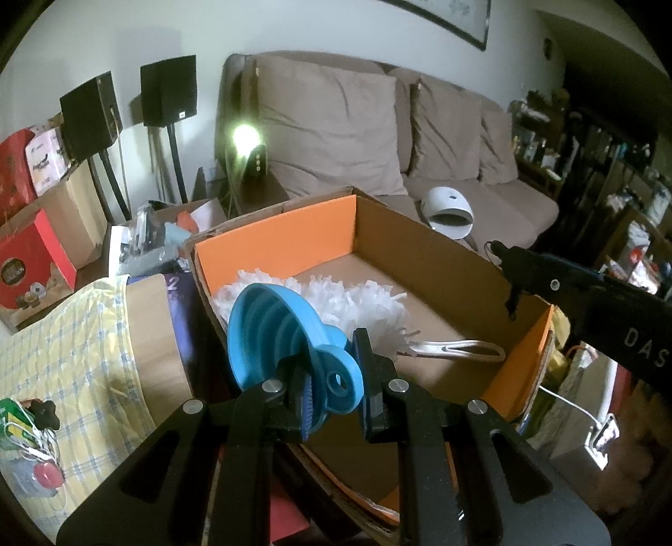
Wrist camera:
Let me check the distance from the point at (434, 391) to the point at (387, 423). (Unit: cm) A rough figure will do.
I get 19 centimeters.
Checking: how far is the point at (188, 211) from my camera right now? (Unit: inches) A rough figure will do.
Looks like 26 inches.
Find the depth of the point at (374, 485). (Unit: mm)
The camera is 154 millimeters from the point at (374, 485).
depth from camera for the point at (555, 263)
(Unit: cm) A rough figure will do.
Estimated at 9 centimeters.
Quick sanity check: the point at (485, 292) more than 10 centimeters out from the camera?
yep
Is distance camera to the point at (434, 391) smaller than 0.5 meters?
yep
